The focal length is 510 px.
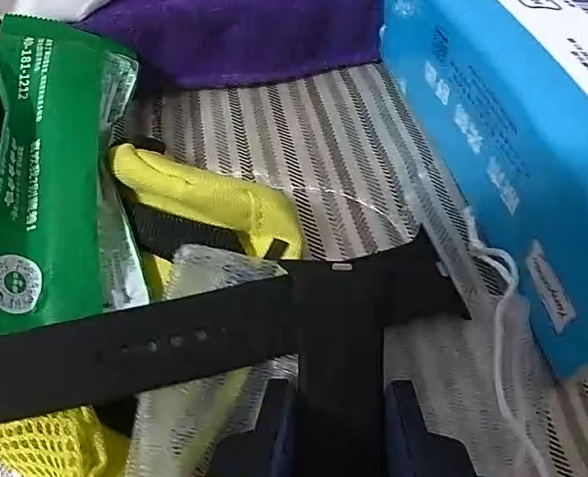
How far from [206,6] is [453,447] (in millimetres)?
168

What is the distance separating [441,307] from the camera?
5.43 inches

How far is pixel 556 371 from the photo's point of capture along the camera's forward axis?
12.1 centimetres

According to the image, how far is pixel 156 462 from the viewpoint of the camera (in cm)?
10.5

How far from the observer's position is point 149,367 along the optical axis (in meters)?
0.106

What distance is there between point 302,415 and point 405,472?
3.1cm

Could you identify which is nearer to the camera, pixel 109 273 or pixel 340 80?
pixel 109 273

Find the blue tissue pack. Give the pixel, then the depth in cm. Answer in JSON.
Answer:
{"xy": [577, 158], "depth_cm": 9.8}

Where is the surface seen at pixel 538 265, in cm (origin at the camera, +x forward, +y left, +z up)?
(12.0, -6.3, -0.7)

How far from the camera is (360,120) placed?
7.45 inches

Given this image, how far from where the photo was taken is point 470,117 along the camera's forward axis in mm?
140

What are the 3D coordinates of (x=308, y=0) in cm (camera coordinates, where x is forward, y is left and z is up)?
(18.1, -0.4, 9.2)

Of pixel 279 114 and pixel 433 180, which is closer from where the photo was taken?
pixel 433 180

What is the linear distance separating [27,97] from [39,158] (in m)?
0.025

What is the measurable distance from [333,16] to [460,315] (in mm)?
126

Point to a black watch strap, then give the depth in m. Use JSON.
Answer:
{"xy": [215, 334], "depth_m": 0.112}

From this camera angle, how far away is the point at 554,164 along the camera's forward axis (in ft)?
0.340

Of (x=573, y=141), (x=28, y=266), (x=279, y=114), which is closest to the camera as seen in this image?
(x=573, y=141)

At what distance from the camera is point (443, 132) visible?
0.164 m
